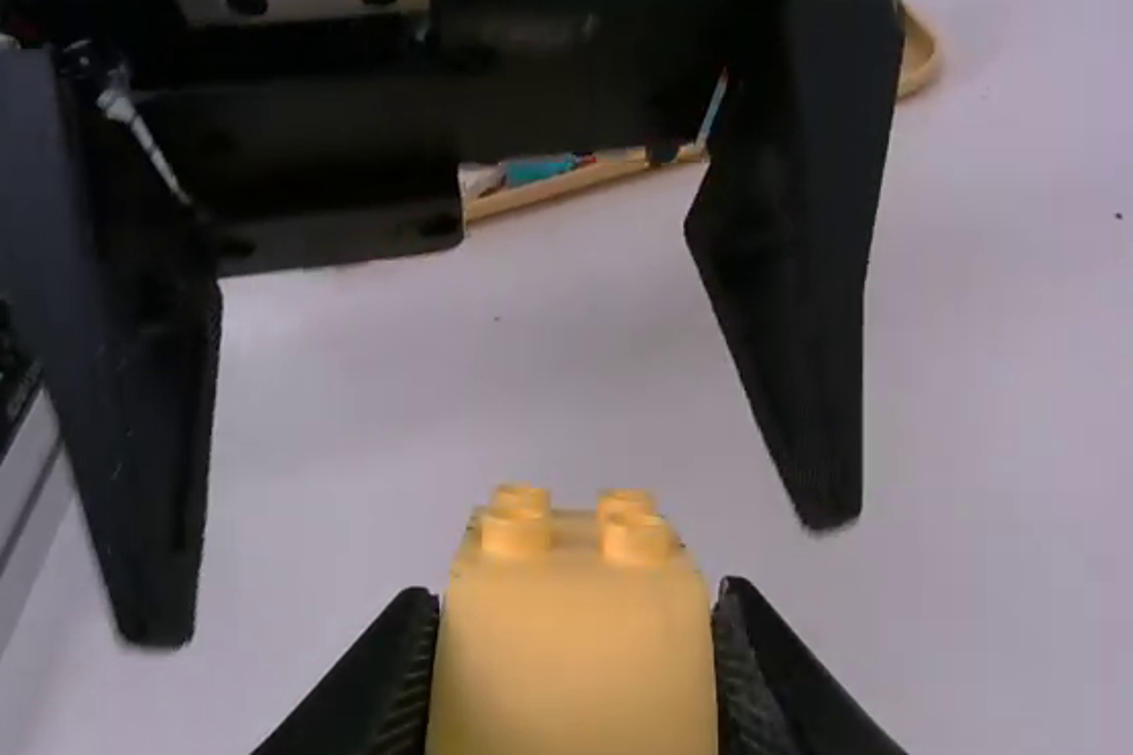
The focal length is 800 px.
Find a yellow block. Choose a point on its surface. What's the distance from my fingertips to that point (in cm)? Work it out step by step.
Where the fingertips would meet: pixel (571, 627), depth ≈ 9.5 cm
Yellow block: pixel (574, 642), depth ≈ 8.7 cm
Forward = object depth - fingertip depth = 8.7 - 9.5 = -0.8 cm
Right of the fingertips ≈ 0.0 cm
Down from the fingertips ≈ -0.1 cm
Distance = √(forward² + right² + down²) = √((-0.8)² + 0.0² + (-0.1)²) = 0.8 cm
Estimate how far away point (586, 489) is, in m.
0.299
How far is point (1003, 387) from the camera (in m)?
0.278
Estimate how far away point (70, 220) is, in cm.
9.8
